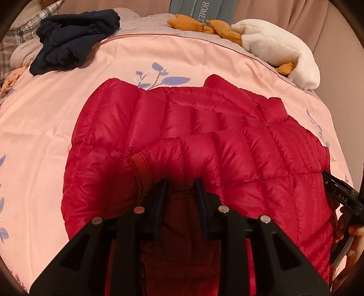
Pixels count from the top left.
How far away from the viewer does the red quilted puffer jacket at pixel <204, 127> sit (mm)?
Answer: 144 mm
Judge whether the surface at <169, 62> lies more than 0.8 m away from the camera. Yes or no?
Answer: no
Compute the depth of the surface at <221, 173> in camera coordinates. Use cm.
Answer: 11.4 cm
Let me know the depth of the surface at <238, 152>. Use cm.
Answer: 12.2 cm
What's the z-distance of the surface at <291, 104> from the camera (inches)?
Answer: 13.9 in
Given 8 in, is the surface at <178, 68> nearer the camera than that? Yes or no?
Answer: no
